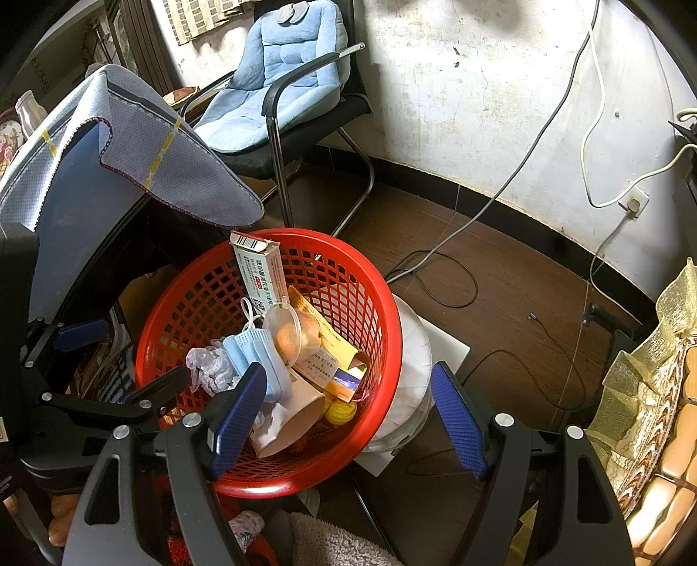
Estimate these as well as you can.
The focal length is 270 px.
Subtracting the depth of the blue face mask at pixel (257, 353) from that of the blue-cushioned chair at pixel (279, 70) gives 467 mm.
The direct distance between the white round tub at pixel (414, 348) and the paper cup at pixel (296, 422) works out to 178 mm.
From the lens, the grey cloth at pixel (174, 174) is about 167 mm away.
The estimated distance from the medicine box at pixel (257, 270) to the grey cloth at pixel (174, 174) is 111 mm.
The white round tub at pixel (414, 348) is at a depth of 324 mm.
